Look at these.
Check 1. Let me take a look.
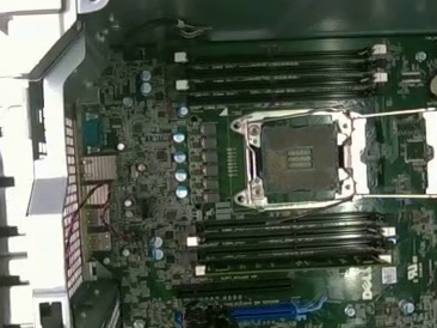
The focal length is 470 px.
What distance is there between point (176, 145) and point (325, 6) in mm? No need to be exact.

about 143 millimeters

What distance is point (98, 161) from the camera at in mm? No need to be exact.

about 322 millimeters

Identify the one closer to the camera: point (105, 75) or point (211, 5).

point (211, 5)

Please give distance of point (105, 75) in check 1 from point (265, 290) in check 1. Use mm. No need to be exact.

about 203 millimeters

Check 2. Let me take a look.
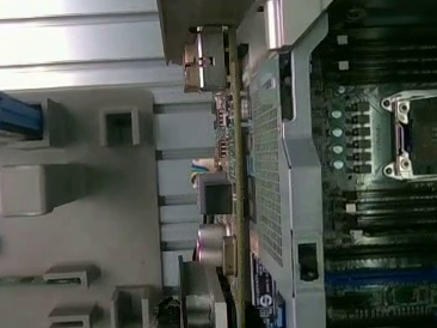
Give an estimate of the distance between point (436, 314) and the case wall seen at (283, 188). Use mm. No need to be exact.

about 234 millimeters

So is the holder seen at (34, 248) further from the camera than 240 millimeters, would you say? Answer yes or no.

yes

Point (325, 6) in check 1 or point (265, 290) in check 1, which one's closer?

point (325, 6) in check 1

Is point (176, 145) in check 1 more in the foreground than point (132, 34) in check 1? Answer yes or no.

no

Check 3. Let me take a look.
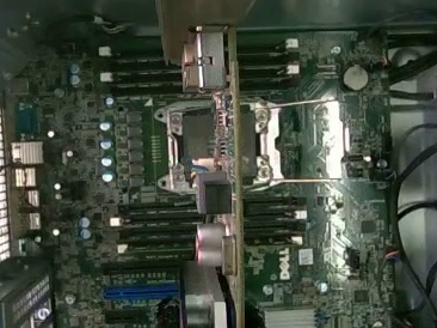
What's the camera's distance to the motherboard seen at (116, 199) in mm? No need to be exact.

about 382 millimeters

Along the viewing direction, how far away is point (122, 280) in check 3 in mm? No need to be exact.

about 382 millimeters

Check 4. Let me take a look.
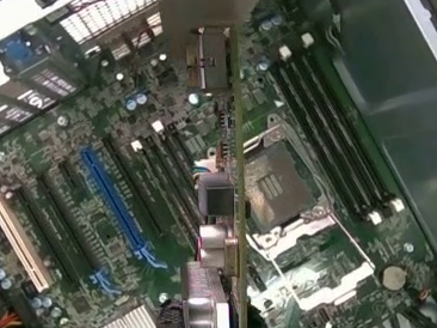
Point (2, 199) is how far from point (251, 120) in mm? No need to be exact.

about 208 millimeters

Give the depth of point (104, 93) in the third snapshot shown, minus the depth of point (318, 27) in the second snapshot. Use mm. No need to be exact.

120 millimeters

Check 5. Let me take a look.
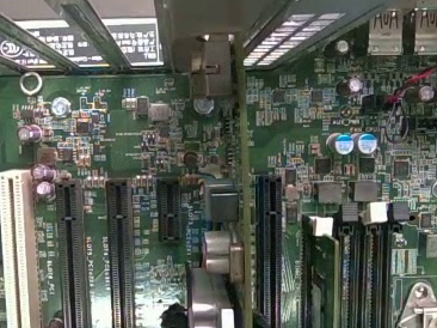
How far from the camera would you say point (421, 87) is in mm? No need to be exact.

about 191 millimeters

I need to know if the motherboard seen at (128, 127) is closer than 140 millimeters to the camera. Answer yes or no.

no

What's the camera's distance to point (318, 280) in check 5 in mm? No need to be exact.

about 189 millimeters

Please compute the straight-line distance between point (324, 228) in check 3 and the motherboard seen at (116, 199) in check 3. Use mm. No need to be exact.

about 173 millimeters

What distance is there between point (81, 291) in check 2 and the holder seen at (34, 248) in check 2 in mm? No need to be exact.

about 56 millimeters

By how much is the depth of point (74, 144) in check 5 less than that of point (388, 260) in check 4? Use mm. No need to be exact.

201 millimeters

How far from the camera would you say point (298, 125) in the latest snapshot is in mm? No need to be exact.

about 198 millimeters

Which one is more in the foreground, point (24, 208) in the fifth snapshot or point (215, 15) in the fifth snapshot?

point (215, 15) in the fifth snapshot

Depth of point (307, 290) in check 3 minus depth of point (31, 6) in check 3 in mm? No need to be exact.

about 118 millimeters

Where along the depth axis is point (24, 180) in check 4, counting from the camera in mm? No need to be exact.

about 371 millimeters

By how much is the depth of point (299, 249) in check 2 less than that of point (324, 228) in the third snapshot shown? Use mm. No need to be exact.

149 millimeters

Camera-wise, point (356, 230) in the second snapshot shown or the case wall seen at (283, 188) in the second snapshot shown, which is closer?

the case wall seen at (283, 188) in the second snapshot shown

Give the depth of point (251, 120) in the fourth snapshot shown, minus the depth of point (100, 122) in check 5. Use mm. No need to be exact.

193 millimeters

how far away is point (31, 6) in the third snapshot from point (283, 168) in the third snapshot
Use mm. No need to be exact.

about 222 millimeters

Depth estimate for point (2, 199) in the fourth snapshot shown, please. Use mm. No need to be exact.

about 360 millimeters

